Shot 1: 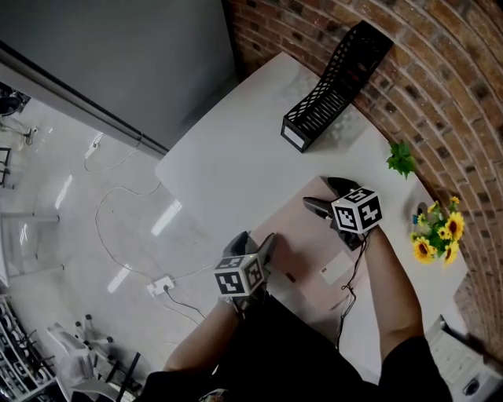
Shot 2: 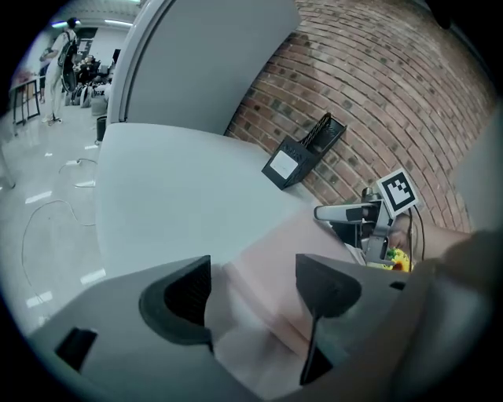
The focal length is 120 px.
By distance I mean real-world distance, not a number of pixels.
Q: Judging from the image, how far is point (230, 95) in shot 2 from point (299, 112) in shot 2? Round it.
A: ~13 in.
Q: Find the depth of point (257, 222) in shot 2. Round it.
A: ~8 in.
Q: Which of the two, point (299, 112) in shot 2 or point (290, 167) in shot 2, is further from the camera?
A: Point (299, 112) in shot 2.
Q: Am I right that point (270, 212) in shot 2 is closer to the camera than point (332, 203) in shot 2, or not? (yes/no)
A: Yes.
